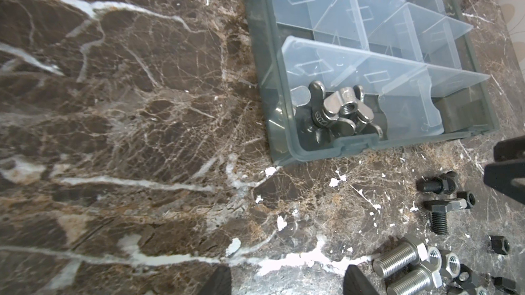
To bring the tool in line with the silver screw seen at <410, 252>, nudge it right.
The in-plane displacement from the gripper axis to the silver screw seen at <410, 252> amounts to 12 centimetres to the right and 7 centimetres down.
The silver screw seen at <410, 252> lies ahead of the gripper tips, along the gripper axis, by 7 centimetres.
